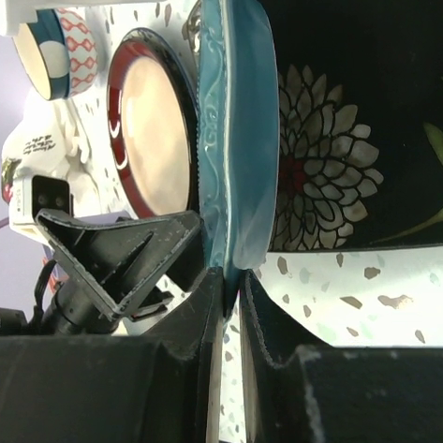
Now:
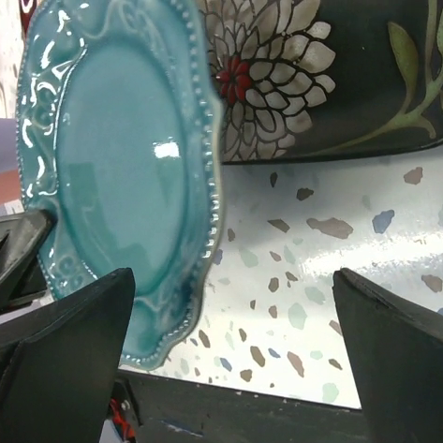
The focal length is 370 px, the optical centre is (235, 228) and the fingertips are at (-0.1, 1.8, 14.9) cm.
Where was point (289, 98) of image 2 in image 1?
[343, 190]
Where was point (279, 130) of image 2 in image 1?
[338, 219]
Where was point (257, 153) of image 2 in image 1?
[319, 241]
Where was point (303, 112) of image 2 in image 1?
[358, 202]
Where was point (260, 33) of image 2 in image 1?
[309, 135]
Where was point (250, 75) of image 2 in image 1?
[305, 171]
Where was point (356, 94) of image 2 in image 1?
[404, 186]
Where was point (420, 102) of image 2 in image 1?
out of view
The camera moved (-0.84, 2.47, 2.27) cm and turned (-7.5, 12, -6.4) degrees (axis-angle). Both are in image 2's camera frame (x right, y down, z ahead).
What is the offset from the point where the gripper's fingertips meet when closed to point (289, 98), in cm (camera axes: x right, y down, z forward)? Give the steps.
Same point in image 1: (343, 190)
Lens distortion: small
Without the rotation = (343, 190) rotated by (7.5, -12, 6.4) degrees = (270, 150)
Parallax in y = 150 − 98 = 52 px
Pixels from centre = 150 − 228 = -78 px
Depth = (focal length × move down − pixels from centre × move ahead) ÷ parallax = (370 × 2.47 − (-78) × 2.27) ÷ 52 = (913.9 − (-177.06)) ÷ 52 = 1090.96 ÷ 52 = 21.0 cm
Right of the camera = (x − centre x) × depth ÷ focal length = (289 − 235) × 21.0 ÷ 370 = 3.1 cm
Down from the camera = (y − centre y) × depth ÷ focal length = (98 − 228) × 21.0 ÷ 370 = -7.4 cm
Offset = (right, down, depth) − fingertips = (3.1, -7.4, 21.0) − (-0.1, 1.8, 14.9) = (3.2, -9.2, 6.1) cm
Is that point where the fingertips would close? no
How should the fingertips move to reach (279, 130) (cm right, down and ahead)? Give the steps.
Same point in image 1: (338, 219)
Lens distortion: small
Without the rotation = (338, 219) rotated by (7.5, -12, 6.4) degrees = (262, 178)
Parallax in y = 178 − 130 = 48 px
Pixels from centre = 178 − 228 = -50 px
Depth = (focal length × move down − pixels from centre × move ahead) ÷ parallax = (370 × 2.47 − (-50) × 2.27) ÷ 48 = (913.9 − (-113.5)) ÷ 48 = 1027.4 ÷ 48 = 21.4 cm
Right of the camera = (x − centre x) × depth ÷ focal length = (279 − 235) × 21.4 ÷ 370 = 2.5 cm
Down from the camera = (y − centre y) × depth ÷ focal length = (130 − 228) × 21.4 ÷ 370 = -5.7 cm
Offset = (right, down, depth) − fingertips = (2.5, -5.7, 21.4) − (-0.1, 1.8, 14.9) = (2.6, -7.5, 6.5) cm
Is that point where the fingertips would close? no
